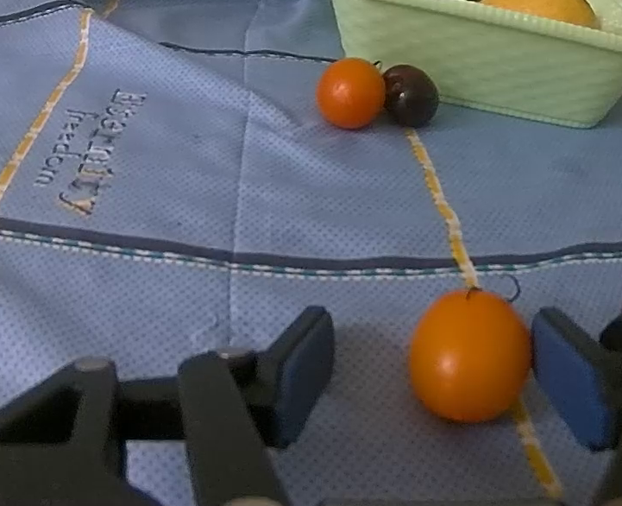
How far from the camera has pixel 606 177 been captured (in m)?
0.255

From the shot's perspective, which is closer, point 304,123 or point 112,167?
point 112,167

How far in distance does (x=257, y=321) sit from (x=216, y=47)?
19.2cm

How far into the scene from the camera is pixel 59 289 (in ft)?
0.579

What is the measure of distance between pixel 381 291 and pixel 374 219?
1.38 inches

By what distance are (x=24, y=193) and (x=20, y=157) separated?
0.023 meters

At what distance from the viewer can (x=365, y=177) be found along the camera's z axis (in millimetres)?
236

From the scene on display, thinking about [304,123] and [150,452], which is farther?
[304,123]

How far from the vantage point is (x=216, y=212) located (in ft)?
0.695

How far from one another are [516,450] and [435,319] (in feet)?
0.129

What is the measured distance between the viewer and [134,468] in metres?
0.137

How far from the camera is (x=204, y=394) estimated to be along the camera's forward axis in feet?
0.313

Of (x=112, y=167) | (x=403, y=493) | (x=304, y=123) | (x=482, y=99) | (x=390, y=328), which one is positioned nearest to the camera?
(x=403, y=493)

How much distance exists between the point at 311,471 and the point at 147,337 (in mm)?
57

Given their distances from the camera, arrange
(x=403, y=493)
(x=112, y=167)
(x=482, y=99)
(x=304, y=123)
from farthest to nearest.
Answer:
(x=482, y=99) > (x=304, y=123) > (x=112, y=167) > (x=403, y=493)

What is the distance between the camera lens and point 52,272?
18.1 centimetres

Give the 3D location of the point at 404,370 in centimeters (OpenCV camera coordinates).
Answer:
(2.4, 3.1, 16.9)

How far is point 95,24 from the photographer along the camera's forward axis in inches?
11.42

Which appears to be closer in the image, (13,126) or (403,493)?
(403,493)

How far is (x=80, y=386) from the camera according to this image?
9.3 centimetres

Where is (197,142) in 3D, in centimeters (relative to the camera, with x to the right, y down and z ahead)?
(-4.4, -4.1, 24.2)

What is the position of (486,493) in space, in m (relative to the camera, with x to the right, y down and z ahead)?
(0.038, 0.057, 0.140)
